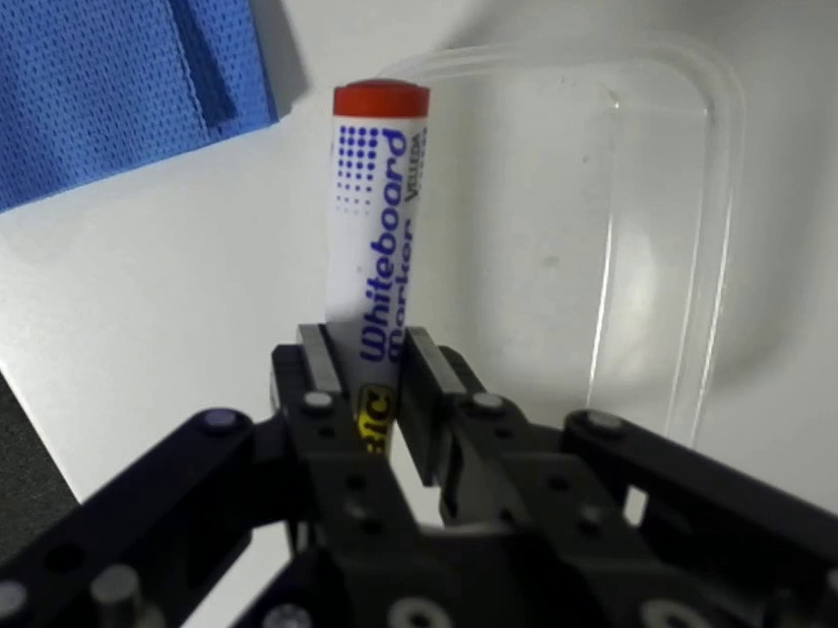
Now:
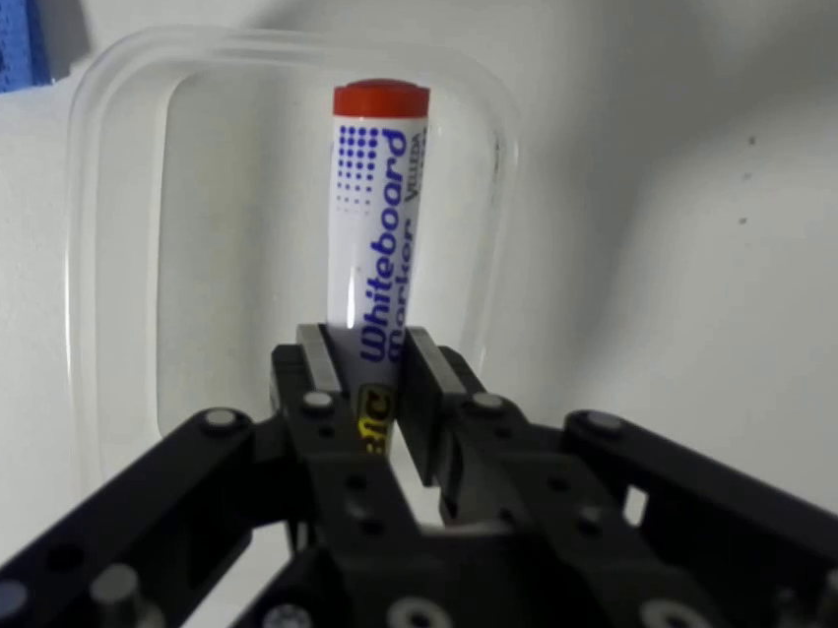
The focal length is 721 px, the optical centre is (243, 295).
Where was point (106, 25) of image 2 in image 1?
[320, 63]
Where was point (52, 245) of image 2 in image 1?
[284, 260]
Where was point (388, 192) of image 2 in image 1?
moved
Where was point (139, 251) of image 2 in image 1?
hidden
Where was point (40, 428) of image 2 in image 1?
hidden
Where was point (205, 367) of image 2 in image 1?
hidden
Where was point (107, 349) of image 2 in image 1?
hidden
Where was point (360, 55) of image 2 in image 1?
[547, 53]
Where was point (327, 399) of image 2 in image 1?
on the gripper
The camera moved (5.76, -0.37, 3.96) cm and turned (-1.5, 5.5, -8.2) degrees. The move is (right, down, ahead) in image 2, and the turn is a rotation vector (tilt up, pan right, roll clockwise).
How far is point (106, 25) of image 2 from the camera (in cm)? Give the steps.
Match in image 1: (320, 63)
Lens distortion: small
Without the rotation = (320, 63) rotated by (1.5, -5.5, 8.2) degrees = (285, 52)
Disparity in x = 285 - 106 = 179 px
Pixels from centre = 285 - 243 = 42 px
Depth = (focal length * move right - pixels from centre * move ahead) / disparity = (721 * 5.76 - 42 * 3.96) / 179 = (4152.96 - 166.32) / 179 = 3986.64 / 179 = 22.3 cm
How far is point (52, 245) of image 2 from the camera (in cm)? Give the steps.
Match in image 1: (284, 260)
Lens distortion: small
Without the rotation = (284, 260) rotated by (1.5, -5.5, 8.2) degrees = (221, 242)
Disparity in x = 221 - 52 = 169 px
Pixels from centre = 221 - 243 = -22 px
Depth = (focal length * move right - pixels from centre * move ahead) / disparity = (721 * 5.76 - (-22) * 3.96) / 169 = (4152.96 - (-87.12)) / 169 = 4240.08 / 169 = 25.1 cm
